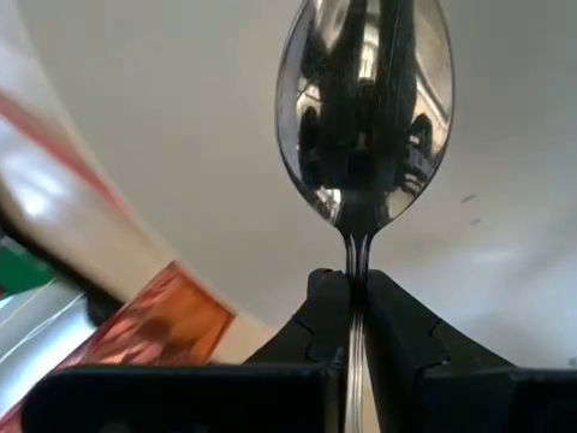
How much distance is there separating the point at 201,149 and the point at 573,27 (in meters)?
0.159

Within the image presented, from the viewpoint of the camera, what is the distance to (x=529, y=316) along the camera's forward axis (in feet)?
0.523

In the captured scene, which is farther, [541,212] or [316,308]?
[541,212]

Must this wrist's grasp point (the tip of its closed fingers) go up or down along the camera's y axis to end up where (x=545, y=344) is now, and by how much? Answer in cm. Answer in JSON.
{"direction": "down", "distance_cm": 3.7}

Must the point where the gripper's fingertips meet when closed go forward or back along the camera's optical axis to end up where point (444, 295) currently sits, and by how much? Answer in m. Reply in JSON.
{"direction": "forward", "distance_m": 0.072}

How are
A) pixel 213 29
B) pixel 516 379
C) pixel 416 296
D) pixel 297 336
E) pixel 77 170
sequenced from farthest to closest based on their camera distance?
pixel 77 170 > pixel 416 296 > pixel 213 29 > pixel 297 336 > pixel 516 379

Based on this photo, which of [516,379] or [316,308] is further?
[316,308]

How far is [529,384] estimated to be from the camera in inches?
1.27

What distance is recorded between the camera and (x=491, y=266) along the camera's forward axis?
0.154 m

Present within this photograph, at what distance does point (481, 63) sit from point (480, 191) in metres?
0.046

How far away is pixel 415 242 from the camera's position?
0.170 metres

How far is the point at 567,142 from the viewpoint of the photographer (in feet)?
0.356

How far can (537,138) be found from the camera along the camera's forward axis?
11.3 cm

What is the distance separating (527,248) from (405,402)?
103mm

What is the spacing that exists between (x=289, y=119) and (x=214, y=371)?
0.071 metres

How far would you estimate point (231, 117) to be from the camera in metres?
0.174

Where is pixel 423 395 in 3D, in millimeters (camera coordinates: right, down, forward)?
(20, 26, 55)

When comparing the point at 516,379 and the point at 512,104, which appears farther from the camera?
the point at 512,104

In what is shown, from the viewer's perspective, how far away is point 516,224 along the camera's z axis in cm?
13.4

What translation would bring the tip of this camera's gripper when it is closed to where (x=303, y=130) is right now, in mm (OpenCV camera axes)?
(-15, -41, -14)

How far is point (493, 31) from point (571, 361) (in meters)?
0.147

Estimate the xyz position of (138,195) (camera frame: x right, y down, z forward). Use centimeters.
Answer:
(-10.6, -1.5, 28.6)

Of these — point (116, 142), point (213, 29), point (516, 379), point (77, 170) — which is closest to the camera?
point (516, 379)

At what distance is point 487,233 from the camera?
0.145 meters

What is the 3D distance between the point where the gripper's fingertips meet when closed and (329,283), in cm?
1.7

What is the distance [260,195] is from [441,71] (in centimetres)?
12.3

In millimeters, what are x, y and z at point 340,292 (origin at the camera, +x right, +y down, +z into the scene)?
(12, 17, 86)
